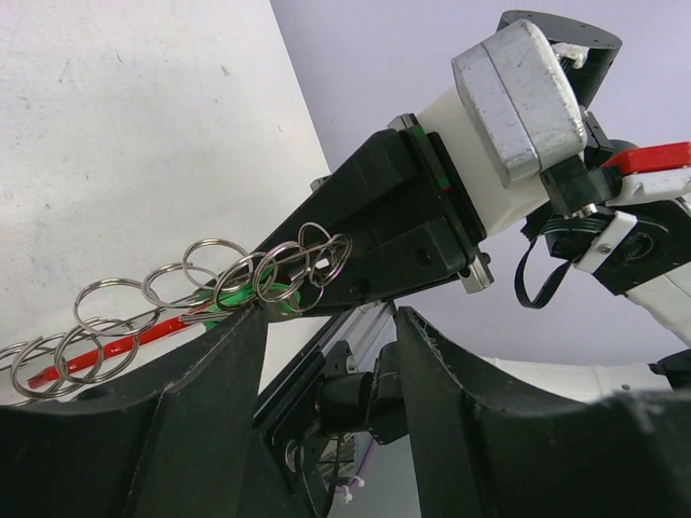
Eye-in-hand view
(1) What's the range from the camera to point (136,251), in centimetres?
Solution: 31.4
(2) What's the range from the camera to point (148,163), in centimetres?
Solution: 34.3
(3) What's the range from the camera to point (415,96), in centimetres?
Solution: 62.7
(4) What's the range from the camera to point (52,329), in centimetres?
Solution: 25.0
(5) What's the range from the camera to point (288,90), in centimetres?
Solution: 59.7
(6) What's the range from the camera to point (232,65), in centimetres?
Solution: 48.6
